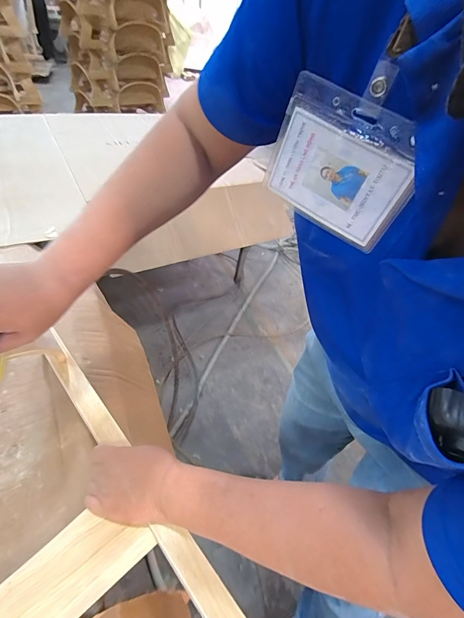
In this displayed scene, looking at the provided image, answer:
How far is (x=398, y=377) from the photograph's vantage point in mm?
227

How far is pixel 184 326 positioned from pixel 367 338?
1.365 meters

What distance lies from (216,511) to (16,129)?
182.9 cm

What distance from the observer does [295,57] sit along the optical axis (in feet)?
0.763

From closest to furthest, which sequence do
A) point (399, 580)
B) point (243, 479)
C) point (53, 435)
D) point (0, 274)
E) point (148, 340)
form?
point (399, 580), point (0, 274), point (243, 479), point (53, 435), point (148, 340)

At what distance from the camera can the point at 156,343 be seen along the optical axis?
4.795 feet

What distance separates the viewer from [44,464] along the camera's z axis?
0.454 metres

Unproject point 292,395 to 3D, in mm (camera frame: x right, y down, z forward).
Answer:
(129, 184, 699)

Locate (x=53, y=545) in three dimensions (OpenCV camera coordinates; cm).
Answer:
(-19.2, 25.5, 35.3)

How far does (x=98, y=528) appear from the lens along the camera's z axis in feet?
1.205

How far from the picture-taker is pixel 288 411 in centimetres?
70.3

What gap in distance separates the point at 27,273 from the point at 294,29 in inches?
11.69

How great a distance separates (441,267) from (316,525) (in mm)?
226

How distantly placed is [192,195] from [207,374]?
3.542 ft

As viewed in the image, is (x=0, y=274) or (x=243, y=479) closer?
(x=0, y=274)

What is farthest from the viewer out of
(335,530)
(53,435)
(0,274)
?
(53,435)

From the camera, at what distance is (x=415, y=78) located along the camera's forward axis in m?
0.159

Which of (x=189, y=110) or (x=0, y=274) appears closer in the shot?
(x=0, y=274)

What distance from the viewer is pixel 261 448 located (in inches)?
47.07

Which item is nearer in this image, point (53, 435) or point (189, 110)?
point (189, 110)

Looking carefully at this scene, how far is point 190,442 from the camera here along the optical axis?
3.815 feet

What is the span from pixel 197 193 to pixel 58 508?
1.412 ft

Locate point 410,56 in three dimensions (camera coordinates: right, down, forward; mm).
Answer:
(85, -120, 155)
